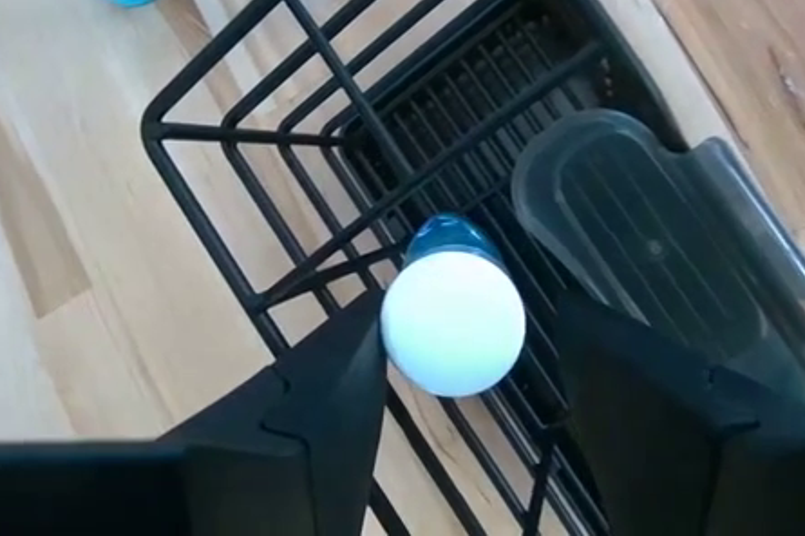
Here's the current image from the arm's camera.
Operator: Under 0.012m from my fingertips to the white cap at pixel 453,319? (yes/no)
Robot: no
